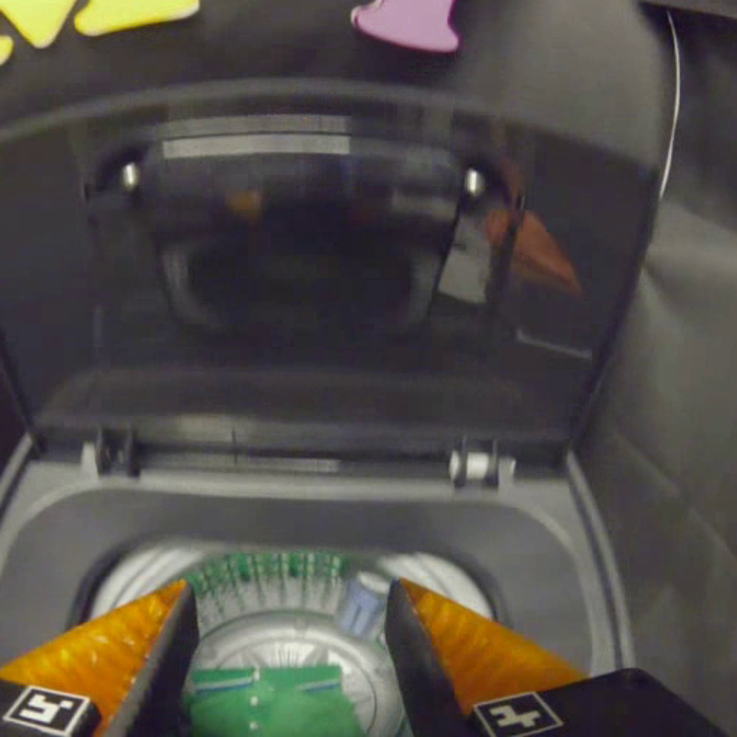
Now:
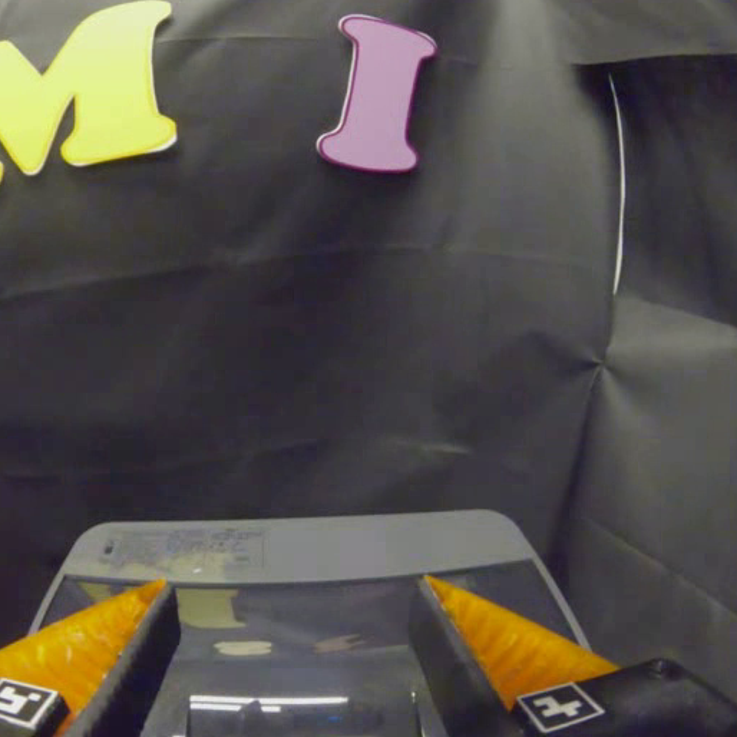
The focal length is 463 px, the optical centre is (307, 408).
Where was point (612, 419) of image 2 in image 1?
[646, 320]
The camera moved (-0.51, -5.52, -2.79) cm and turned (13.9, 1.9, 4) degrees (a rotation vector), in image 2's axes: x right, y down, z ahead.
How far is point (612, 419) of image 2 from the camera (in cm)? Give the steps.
Match in image 1: (646, 320)
Lens distortion: too large to triangulate
Estimated depth ≈ 53.6 cm
